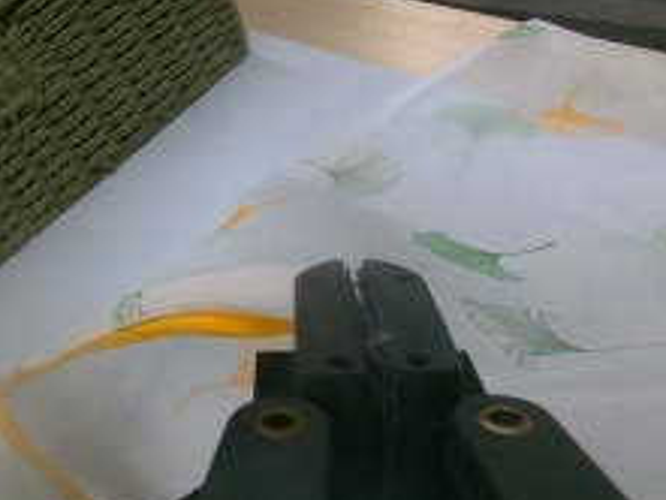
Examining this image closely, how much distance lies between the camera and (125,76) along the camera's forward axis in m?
0.399

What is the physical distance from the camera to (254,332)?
30.6 cm

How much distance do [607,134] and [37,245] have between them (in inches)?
12.83

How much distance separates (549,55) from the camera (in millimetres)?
403

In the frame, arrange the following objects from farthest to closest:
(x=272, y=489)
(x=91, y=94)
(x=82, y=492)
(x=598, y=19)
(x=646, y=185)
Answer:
(x=598, y=19) > (x=91, y=94) > (x=646, y=185) > (x=82, y=492) > (x=272, y=489)

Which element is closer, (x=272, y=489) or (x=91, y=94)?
(x=272, y=489)

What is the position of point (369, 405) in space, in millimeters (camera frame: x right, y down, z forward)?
(4, 19, 81)

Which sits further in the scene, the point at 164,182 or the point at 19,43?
the point at 164,182

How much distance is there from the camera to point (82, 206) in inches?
15.68

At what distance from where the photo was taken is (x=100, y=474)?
0.897 feet

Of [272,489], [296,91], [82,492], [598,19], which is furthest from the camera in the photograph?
[598,19]

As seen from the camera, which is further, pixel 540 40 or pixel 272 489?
pixel 540 40

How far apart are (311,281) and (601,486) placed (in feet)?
0.202

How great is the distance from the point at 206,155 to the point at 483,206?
174mm

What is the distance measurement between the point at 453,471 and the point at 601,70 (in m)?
0.368

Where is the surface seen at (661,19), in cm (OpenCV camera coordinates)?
(69.6, -48.9, 144.6)

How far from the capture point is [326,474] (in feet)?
0.209

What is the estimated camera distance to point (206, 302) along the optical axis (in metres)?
0.323

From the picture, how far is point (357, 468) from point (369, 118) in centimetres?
33.2

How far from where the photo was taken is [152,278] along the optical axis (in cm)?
34.5

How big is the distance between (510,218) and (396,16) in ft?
0.704

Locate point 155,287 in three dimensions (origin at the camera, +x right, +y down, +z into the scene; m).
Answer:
(-0.094, 0.020, 0.339)

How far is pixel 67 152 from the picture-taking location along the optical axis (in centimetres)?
38.6
